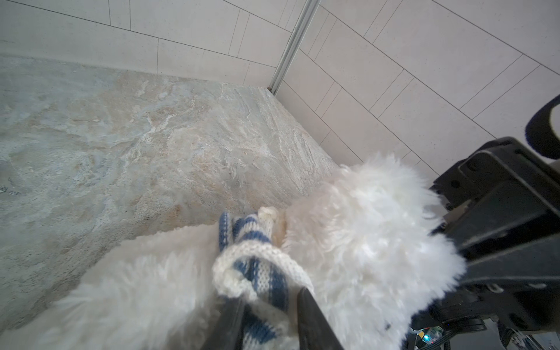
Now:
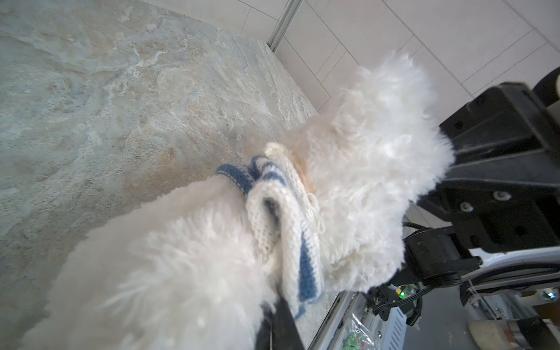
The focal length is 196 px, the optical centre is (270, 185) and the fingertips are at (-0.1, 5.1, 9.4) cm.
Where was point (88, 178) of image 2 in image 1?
[104, 244]
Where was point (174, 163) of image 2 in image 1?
[180, 219]
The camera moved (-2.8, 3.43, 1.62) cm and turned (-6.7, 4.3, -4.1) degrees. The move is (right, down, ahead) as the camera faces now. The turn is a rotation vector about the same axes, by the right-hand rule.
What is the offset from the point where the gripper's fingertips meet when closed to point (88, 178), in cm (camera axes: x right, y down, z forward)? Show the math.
Match in image 1: (104, 244)
Lens distortion: small, but non-square pixels can throw off triangulation
Estimated depth ≈ 22.1 cm
Right of the camera = (x - centre x) * depth / focal length = (88 - 270) * 22.1 / 196 = -20.5 cm
Down from the camera = (y - centre y) * depth / focal length = (178 - 185) * 22.1 / 196 = -0.8 cm
From the fingertips = (right, down, depth) - fingertips = (-20.5, -0.8, 22.1) - (-0.1, 5.1, 9.4) = (-20.4, -5.9, 12.7) cm
Between the fingers? no
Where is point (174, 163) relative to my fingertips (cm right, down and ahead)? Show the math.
Match in image 1: (180, 219)
Lens distortion: small, but non-square pixels can throw off triangulation
Estimated depth ≈ 28.8 cm
Right of the camera = (x - centre x) * depth / focal length = (174 - 270) * 28.8 / 196 = -14.1 cm
Down from the camera = (y - centre y) * depth / focal length = (163 - 185) * 28.8 / 196 = -3.2 cm
From the fingertips = (right, down, depth) - fingertips = (-14.1, -3.2, 28.8) - (-0.1, 5.1, 9.4) = (-14.0, -8.3, 19.4) cm
Between the fingers? no
